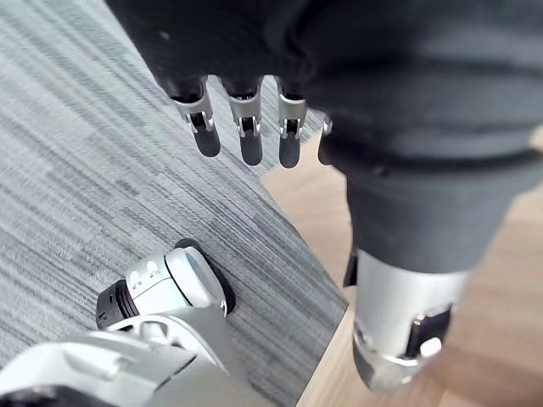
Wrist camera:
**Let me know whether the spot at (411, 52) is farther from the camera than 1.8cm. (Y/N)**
Y.

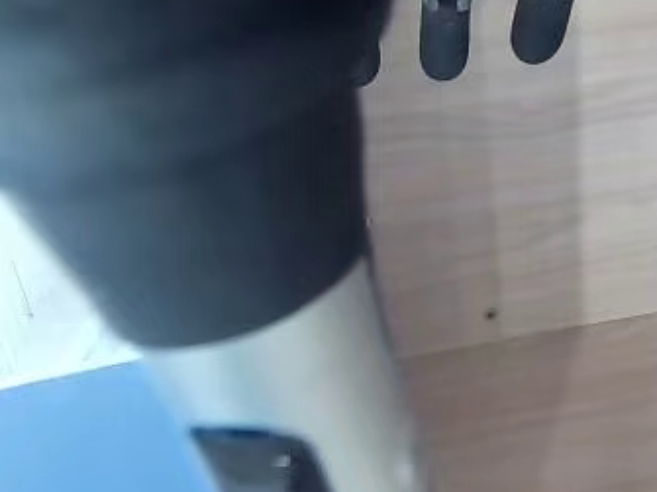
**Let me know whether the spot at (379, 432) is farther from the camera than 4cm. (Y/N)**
Y.

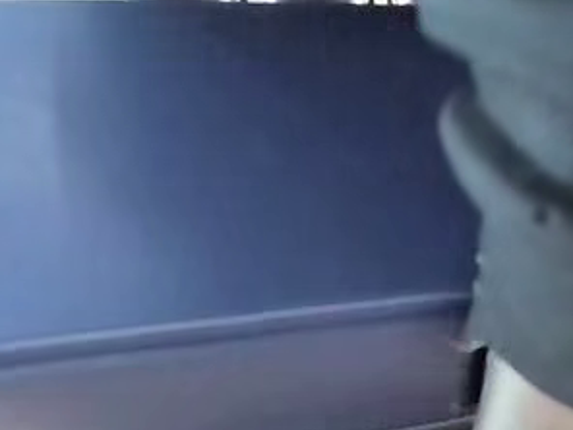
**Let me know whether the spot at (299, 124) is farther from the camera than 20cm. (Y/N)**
N.

